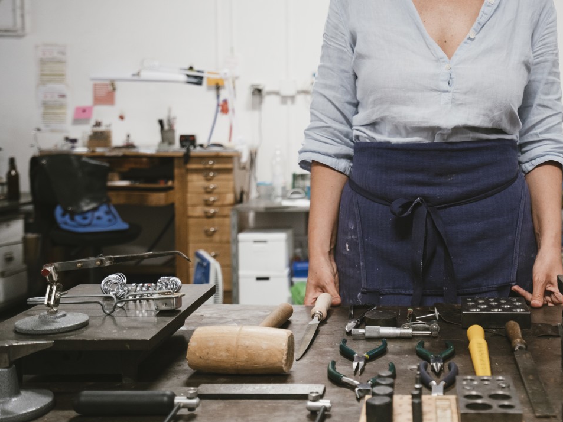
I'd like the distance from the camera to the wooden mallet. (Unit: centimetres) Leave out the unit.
119.6

